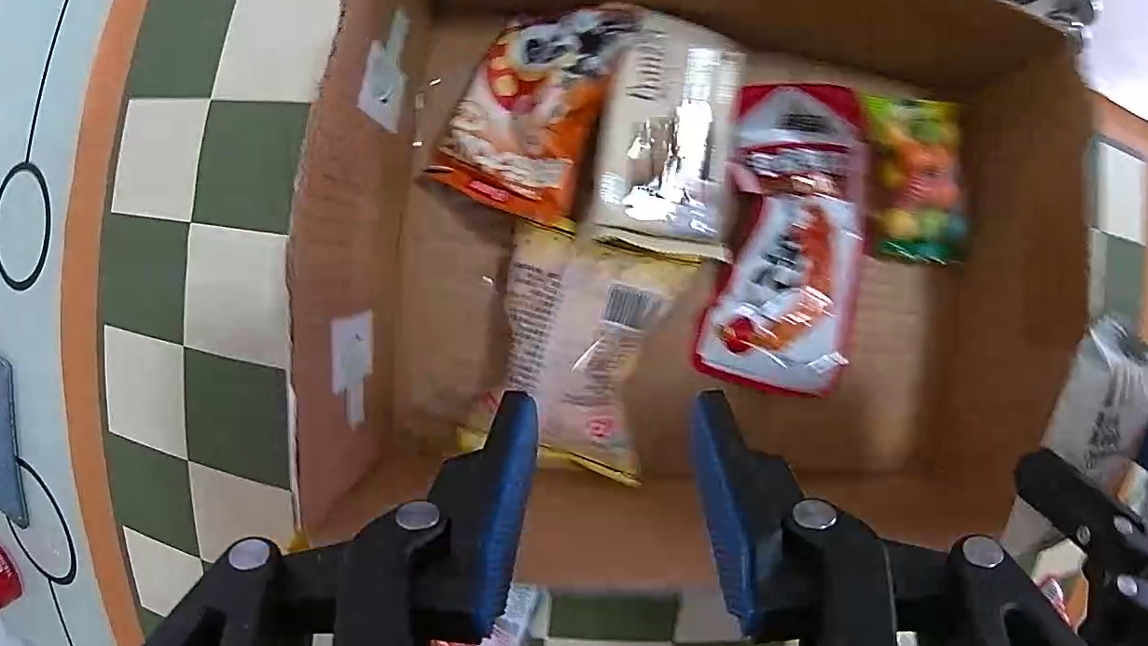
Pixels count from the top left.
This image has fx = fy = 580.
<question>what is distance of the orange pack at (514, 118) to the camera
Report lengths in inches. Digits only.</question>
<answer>9.4</answer>
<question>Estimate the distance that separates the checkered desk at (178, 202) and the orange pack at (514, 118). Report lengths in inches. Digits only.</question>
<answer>8.4</answer>
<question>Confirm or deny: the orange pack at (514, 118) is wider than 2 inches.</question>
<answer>Yep.</answer>
